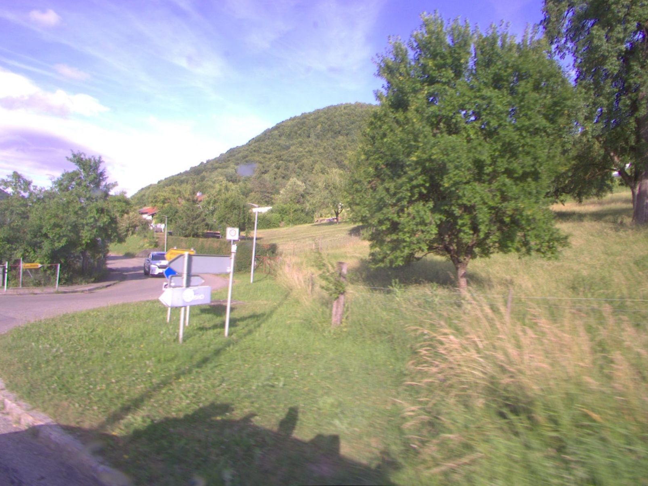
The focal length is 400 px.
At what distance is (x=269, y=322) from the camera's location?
9993mm

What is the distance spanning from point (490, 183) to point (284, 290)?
9061 mm

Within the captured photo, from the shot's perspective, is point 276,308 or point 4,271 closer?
point 276,308

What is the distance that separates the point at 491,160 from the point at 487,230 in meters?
1.72

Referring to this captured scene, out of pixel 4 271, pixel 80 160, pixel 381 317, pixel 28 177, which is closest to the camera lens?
pixel 381 317

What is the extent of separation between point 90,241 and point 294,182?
5974 centimetres

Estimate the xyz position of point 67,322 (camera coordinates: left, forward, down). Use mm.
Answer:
(4958, 7949, 1497)

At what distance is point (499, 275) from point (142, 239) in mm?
51734

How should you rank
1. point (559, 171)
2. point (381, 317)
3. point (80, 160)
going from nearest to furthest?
point (381, 317) < point (559, 171) < point (80, 160)

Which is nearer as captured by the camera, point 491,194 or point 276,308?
point 491,194

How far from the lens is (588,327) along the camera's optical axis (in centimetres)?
678

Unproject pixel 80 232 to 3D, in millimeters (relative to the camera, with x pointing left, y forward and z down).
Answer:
(11721, 19815, -480)

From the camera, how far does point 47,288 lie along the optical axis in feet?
59.7

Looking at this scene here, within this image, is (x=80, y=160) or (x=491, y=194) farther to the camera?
(x=80, y=160)

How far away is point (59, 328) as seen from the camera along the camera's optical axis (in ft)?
23.6

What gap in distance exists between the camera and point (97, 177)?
839 inches

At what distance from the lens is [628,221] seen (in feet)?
80.1

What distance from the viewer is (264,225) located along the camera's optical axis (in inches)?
2850

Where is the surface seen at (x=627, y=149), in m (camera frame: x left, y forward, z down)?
(-17.47, 22.10, -5.17)

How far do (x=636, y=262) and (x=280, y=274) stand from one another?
52.0ft

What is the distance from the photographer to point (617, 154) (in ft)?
82.0

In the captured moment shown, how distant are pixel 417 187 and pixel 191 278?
5941 mm

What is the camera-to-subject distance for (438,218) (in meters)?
9.69
